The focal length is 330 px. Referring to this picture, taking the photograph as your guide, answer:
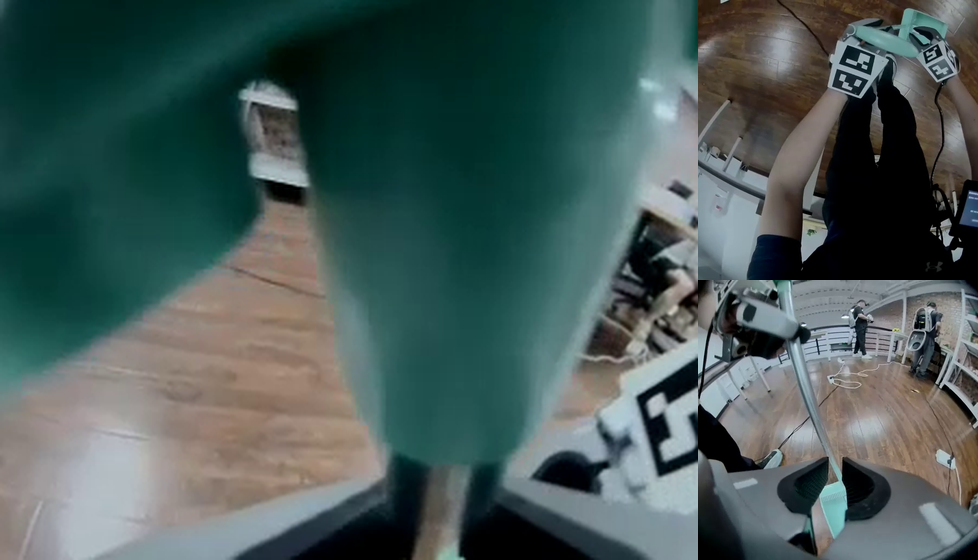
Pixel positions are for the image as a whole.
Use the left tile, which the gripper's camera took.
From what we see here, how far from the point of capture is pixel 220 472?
501 mm

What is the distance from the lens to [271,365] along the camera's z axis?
0.757m

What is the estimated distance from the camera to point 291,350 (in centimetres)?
81.8

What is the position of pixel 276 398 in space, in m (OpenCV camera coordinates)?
(-0.160, 0.247, 0.674)

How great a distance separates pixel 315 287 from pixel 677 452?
1050mm

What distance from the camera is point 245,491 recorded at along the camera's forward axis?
0.479 meters

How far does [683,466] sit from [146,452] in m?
0.696

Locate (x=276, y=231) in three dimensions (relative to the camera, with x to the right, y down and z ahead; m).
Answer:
(-0.319, -0.215, 1.460)

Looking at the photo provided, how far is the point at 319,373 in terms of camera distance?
761 mm

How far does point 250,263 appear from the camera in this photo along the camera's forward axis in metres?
1.165

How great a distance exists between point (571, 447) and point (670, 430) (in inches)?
2.95

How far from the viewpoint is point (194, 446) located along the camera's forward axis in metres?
0.533

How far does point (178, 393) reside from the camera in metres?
0.628

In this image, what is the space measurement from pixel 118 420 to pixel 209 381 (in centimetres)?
19.8

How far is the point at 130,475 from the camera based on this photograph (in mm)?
453

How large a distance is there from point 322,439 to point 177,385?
324mm

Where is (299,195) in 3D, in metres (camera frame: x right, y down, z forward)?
(-0.299, -0.506, 2.005)

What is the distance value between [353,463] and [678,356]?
1.849 ft
